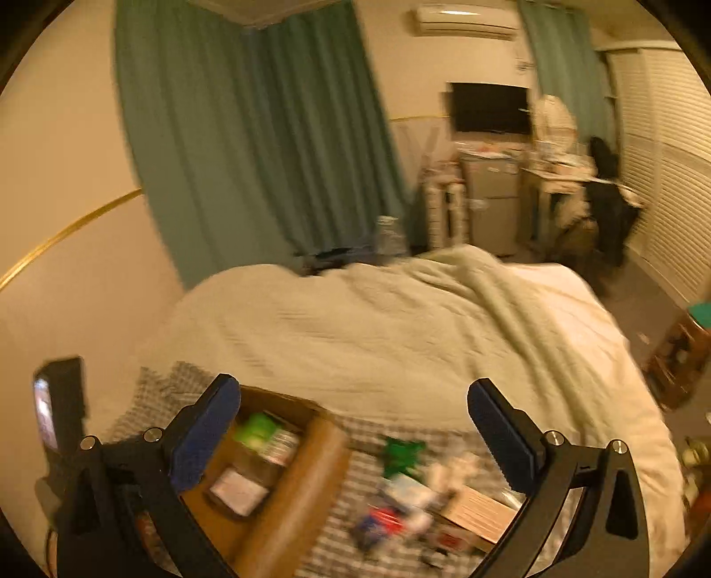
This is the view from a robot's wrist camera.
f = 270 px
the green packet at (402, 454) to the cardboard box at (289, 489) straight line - 20.7 cm
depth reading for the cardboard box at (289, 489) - 23.4 cm
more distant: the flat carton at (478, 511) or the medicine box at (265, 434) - the medicine box
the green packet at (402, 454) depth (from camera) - 37.6 cm
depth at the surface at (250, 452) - 35.1 cm
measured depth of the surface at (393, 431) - 41.3 cm
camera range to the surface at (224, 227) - 132.3 cm
